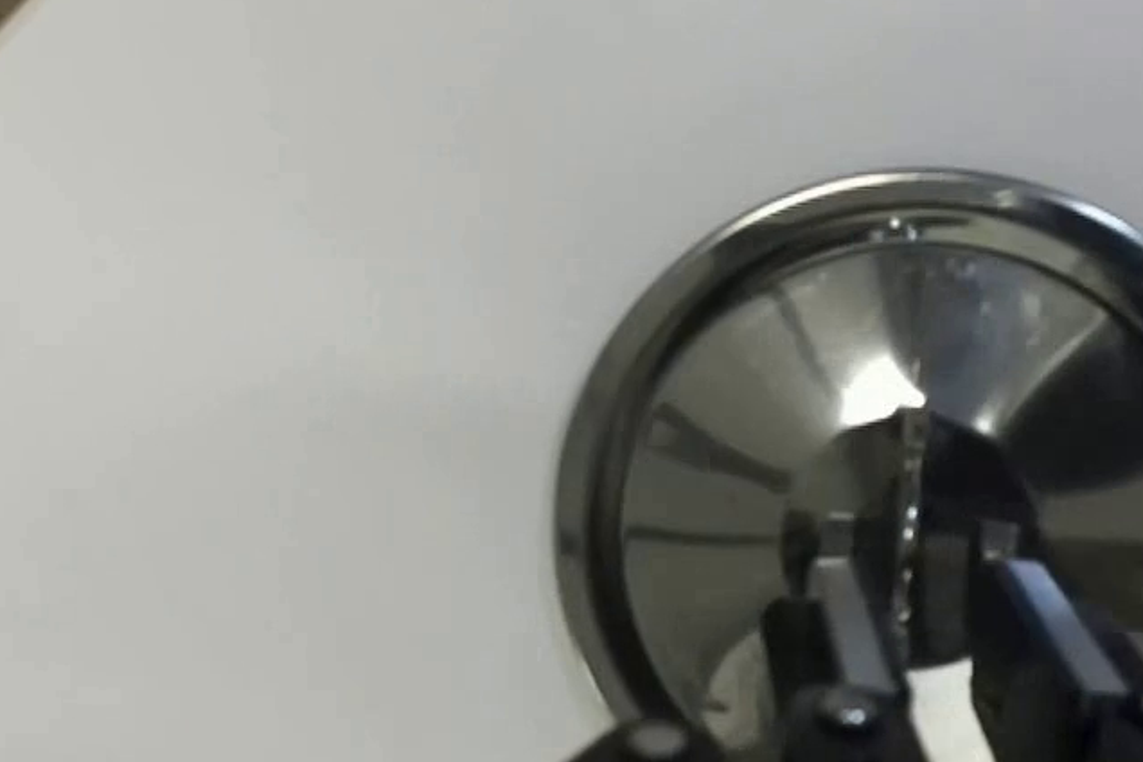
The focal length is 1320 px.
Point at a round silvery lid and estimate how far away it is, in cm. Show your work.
Pixel: (924, 362)
Opposite edges: (911, 172), (934, 664)
Size in the image = √((934 - 911)² + (664 - 172)²) = 493 px
Real size ≈ 6.7 cm
Distance from the camera = focal length · real size / size in the image = 1320 · 6.7 / 493 = 17.9 cm
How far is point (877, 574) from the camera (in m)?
0.18
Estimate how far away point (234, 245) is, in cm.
20.1
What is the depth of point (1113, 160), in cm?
17.6
